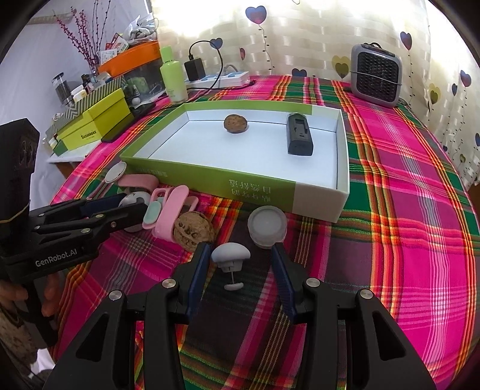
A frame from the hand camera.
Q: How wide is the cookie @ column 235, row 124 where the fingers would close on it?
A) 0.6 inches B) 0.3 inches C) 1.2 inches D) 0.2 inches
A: C) 1.2 inches
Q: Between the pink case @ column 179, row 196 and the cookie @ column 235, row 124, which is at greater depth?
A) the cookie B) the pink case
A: A) the cookie
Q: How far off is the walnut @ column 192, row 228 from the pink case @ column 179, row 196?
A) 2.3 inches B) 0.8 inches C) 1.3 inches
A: C) 1.3 inches
